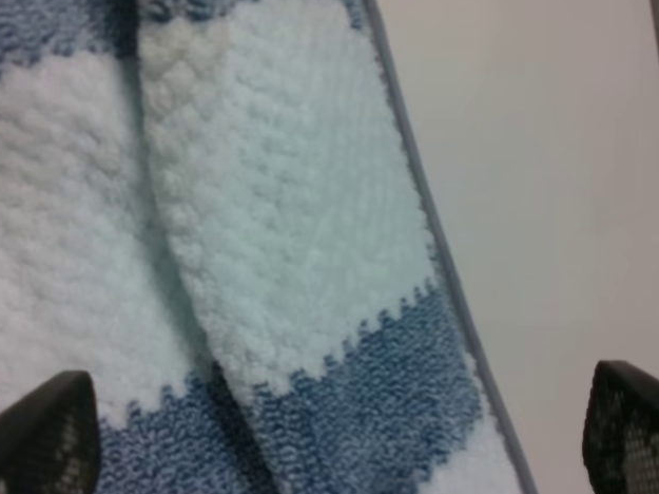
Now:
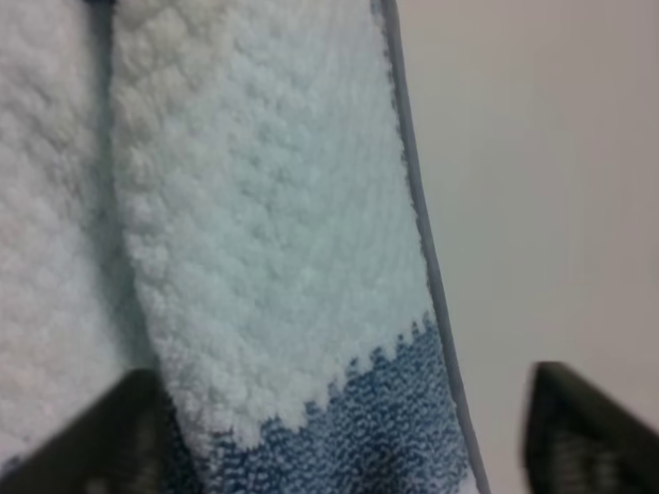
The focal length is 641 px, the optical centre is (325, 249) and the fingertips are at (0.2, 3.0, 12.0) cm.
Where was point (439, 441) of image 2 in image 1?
[449, 386]
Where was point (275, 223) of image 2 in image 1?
[284, 216]
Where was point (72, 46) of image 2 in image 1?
[111, 96]
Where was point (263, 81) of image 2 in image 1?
[261, 104]
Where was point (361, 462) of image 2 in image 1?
[379, 405]
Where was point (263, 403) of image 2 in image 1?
[289, 359]
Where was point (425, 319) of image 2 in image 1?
[427, 284]
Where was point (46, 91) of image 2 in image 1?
[96, 133]
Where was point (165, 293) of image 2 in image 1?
[203, 280]
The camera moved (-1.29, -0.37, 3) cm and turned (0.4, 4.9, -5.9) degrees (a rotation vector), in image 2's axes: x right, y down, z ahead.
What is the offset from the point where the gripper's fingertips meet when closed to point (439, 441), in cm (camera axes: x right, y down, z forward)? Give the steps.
In image 1: (449, 386)
Lens distortion: small
Corrected for the turn = (449, 386) rotated by (-0.4, -4.9, 5.9) degrees = (378, 398)
Shift in x = 378 − 439 = -61 px
Pixels from centre = 378 − 325 = 53 px
Depth = (focal length × move right − pixels from centre × move ahead) / shift = (641 × (-1.29) − 53 × 3) / (-61) = (-826.89 − 159) / (-61) = -985.89 / (-61) = 16.2 cm
Right of the camera = (x − centre x) × depth / focal length = (439 − 325) × 16.2 / 641 = 2.9 cm
Down from the camera = (y − centre y) × depth / focal length = (441 − 249) × 16.2 / 641 = 4.9 cm
From the fingertips = (right, down, depth) − fingertips = (2.9, 4.9, 16.2) − (0.2, 3.0, 12.0) = (2.7, 1.9, 4.2) cm
Is that point where the fingertips would close? no
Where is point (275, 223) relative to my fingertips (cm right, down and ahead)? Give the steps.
In image 1: (284, 216)
Lens distortion: small
Corrected for the turn = (284, 216) rotated by (-0.4, -4.9, 5.9) degrees = (232, 213)
Shift in x = 232 − 275 = -43 px
Pixels from centre = 232 − 325 = -93 px
Depth = (focal length × move right − pixels from centre × move ahead) / shift = (641 × (-1.29) − (-93) × 3) / (-43) = (-826.89 − (-279)) / (-43) = -547.89 / (-43) = 12.7 cm
Right of the camera = (x − centre x) × depth / focal length = (275 − 325) × 12.7 / 641 = -1.0 cm
Down from the camera = (y − centre y) × depth / focal length = (223 − 249) × 12.7 / 641 = -0.5 cm
From the fingertips = (right, down, depth) − fingertips = (-1.0, -0.5, 12.7) − (0.2, 3.0, 12.0) = (-1.2, -3.5, 0.7) cm
Is that point where the fingertips would close? no
